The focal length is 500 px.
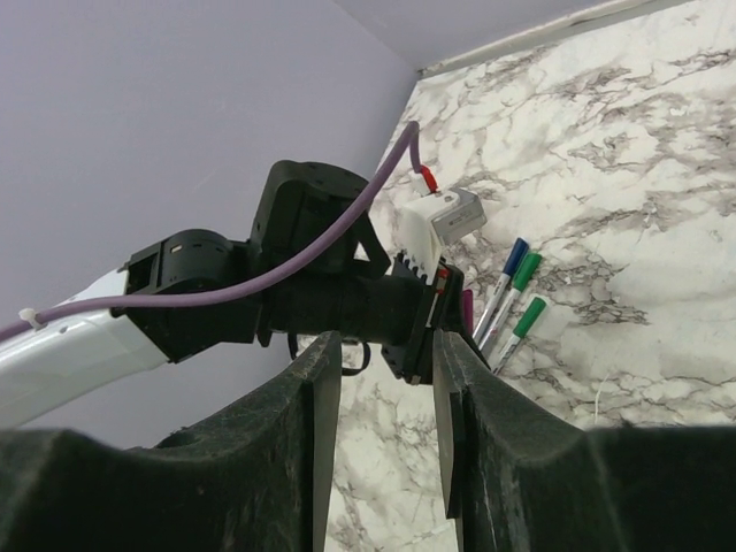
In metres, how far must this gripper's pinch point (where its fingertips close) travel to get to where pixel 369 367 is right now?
0.509

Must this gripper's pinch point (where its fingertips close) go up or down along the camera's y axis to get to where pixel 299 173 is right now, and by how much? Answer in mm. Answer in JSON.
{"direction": "up", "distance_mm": 85}

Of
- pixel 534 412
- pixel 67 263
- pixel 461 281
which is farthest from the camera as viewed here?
pixel 67 263

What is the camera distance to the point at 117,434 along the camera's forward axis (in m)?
0.756

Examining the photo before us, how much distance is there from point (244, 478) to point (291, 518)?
1.06 inches

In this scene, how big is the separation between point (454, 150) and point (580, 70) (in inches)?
7.60

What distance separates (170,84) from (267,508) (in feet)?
2.533

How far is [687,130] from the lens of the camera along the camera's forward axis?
0.410m

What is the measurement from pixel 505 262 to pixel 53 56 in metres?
0.619

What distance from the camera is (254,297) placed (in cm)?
33.2

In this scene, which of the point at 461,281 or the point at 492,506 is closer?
the point at 492,506

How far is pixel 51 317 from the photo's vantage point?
1.118 ft

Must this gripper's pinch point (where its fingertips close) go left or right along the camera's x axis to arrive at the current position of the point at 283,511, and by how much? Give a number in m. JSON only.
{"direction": "left", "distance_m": 0.019}

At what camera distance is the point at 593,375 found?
0.394 meters

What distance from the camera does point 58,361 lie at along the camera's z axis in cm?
33.0

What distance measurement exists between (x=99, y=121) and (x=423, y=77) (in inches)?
20.43

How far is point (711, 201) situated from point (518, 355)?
20.9cm

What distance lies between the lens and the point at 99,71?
687 mm

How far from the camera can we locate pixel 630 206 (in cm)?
42.8

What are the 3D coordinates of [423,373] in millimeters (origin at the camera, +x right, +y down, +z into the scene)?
(45, 77, 393)

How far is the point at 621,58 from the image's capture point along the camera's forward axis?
0.505 metres

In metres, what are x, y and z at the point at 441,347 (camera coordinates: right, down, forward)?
(0.019, 0.018, 0.124)

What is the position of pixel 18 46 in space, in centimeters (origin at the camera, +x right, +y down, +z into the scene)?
(-42.4, -28.1, 64.6)

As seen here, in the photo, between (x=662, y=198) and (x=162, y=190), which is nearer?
(x=662, y=198)

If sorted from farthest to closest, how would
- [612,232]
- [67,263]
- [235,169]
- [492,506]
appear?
1. [235,169]
2. [67,263]
3. [612,232]
4. [492,506]

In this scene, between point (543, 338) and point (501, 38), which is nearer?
point (543, 338)

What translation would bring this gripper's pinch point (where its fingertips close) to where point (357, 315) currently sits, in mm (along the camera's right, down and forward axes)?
(-14, 10, 222)
